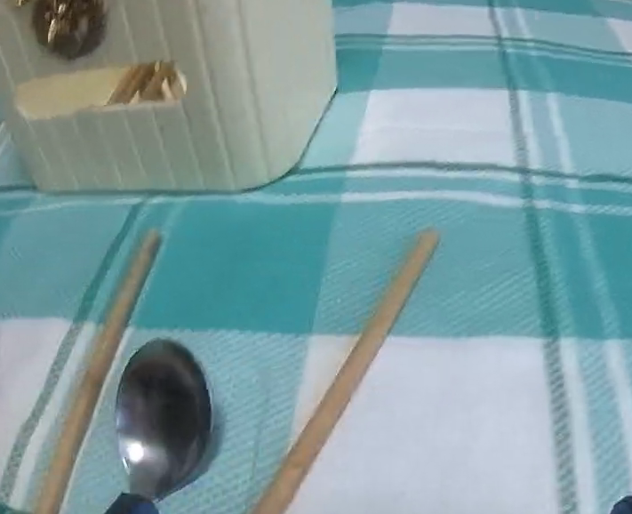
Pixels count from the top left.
distance from camera to pixel (109, 249) (cm)?
Its depth is about 22.0 centimeters.
Tell me which of pixel (428, 177) and pixel (6, 433) sits nearer to the lens.
Closer: pixel (6, 433)
Please report the distance between the lens and the small spoon at (163, 415). Answer in cm.
Roughly 14.0 centimeters from the viewpoint.
Report the depth value at pixel (221, 76). Answer in cm.
About 20.0 centimeters.
Camera distance of pixel (63, 231) (cm)?
Depth: 23.6 centimeters.
Does the camera see pixel (361, 447) at a greater distance than pixel (322, 202)?
nope
